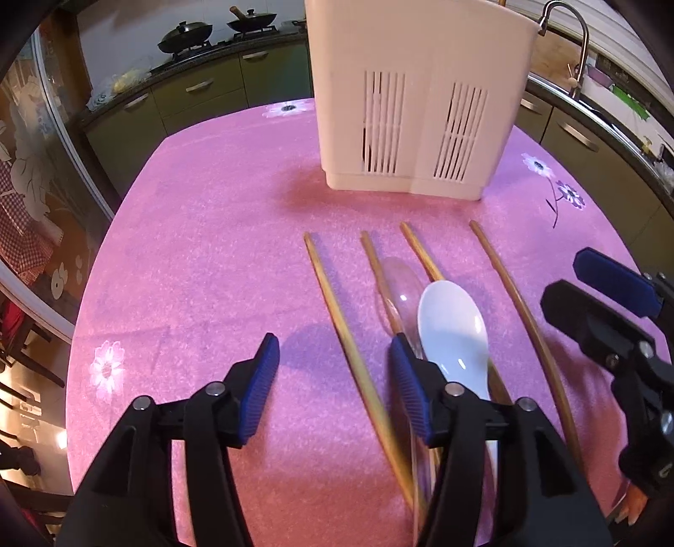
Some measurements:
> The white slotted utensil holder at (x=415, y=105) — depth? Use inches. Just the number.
5
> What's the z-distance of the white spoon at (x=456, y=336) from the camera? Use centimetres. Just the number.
12
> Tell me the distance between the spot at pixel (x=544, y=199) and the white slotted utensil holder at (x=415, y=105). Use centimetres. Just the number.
18
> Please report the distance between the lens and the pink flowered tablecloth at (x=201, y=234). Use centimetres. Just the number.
18
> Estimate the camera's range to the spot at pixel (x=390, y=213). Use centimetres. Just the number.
18
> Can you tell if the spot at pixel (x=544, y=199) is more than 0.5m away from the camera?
no
